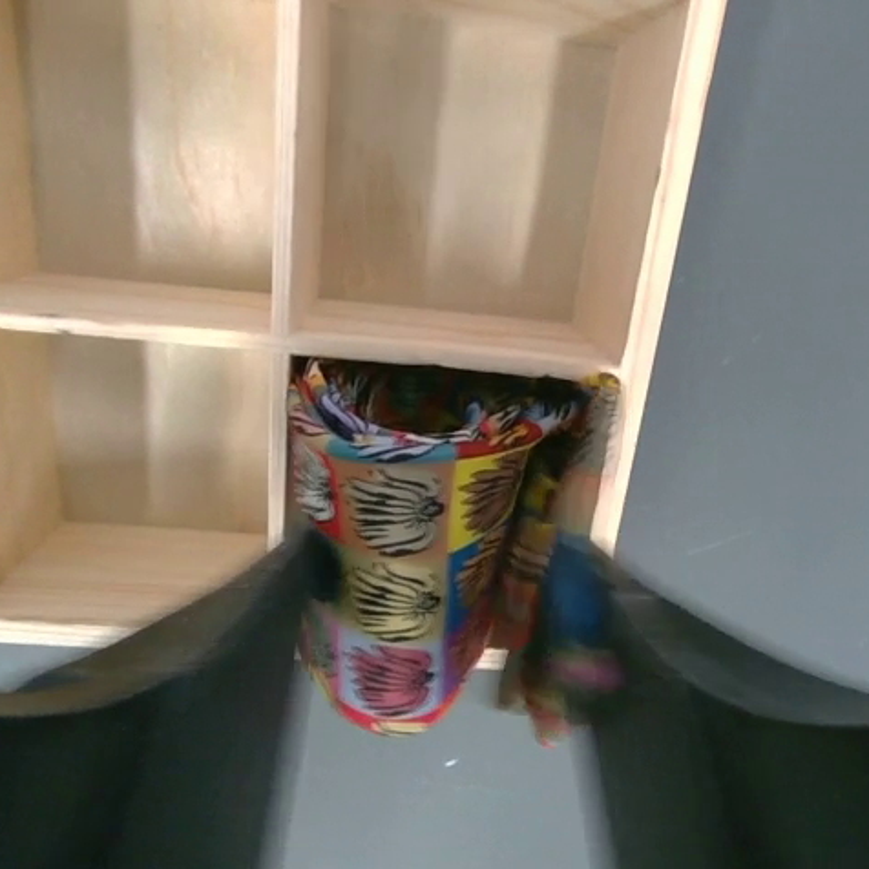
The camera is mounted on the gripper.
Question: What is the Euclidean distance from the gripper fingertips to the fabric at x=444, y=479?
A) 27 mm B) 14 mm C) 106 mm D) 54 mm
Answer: A

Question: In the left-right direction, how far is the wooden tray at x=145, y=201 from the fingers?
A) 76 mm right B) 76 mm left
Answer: B

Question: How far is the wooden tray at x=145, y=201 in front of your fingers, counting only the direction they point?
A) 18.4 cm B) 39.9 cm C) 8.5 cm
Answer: C

